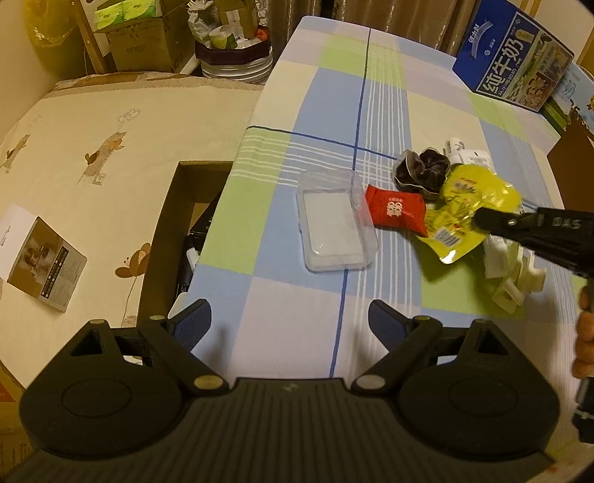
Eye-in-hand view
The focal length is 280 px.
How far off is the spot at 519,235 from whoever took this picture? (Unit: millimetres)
157 mm
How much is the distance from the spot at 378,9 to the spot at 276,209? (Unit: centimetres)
146.7 cm
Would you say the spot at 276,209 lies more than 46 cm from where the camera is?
no
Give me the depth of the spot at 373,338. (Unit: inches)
8.0 in
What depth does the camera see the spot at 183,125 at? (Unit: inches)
27.1 in
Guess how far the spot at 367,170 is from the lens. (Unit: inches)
11.3 in
